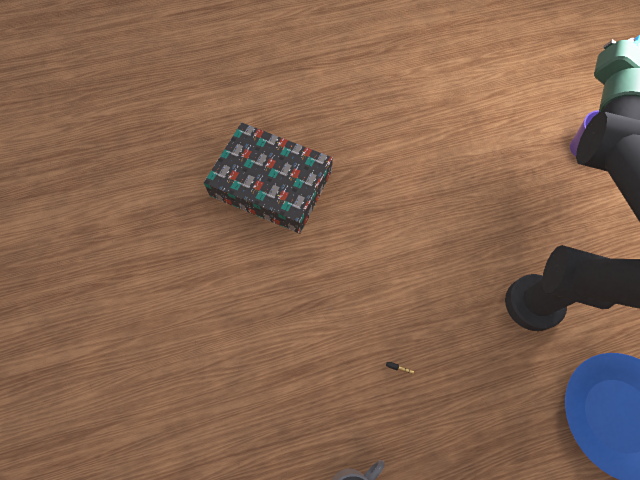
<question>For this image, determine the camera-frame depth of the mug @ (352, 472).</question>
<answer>69.1 cm</answer>
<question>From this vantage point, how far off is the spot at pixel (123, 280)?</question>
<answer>87.0 cm</answer>
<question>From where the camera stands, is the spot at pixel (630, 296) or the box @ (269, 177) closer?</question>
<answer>The spot at pixel (630, 296)</answer>
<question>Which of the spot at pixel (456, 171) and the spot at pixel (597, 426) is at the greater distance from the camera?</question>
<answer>The spot at pixel (456, 171)</answer>
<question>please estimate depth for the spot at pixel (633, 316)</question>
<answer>85.1 cm</answer>
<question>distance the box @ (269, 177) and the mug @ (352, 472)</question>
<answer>54.9 cm</answer>
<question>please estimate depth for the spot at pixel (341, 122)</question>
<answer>101.6 cm</answer>
